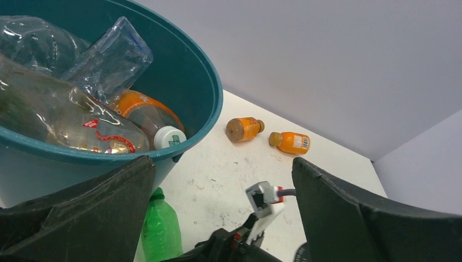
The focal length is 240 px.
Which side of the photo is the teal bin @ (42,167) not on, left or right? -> Right.
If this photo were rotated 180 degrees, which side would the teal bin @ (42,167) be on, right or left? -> Right.
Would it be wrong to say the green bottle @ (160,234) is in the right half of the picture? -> Yes.
